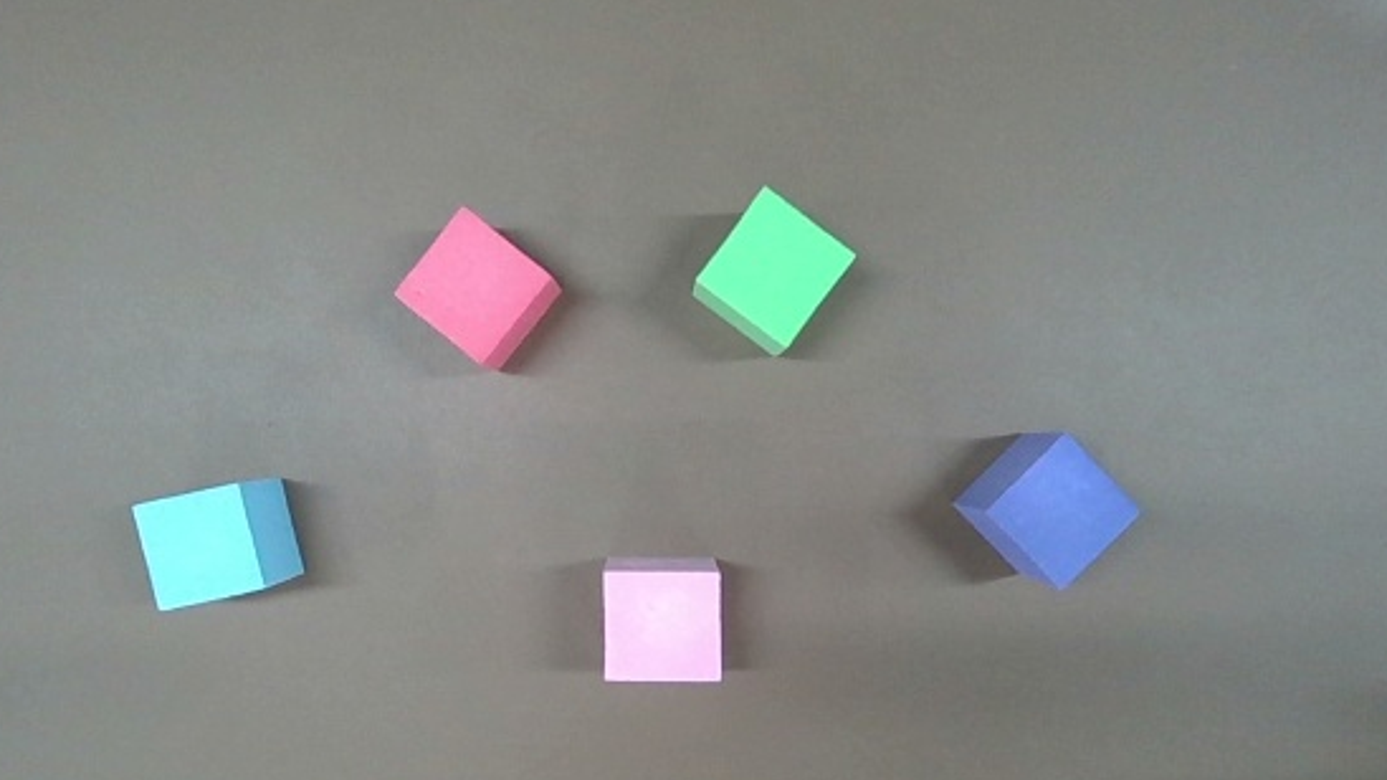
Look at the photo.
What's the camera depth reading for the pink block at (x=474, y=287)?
Approximately 51.0 centimeters.

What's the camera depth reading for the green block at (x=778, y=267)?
Approximately 50.6 centimeters.

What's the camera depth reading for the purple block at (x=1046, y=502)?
Approximately 51.9 centimeters.

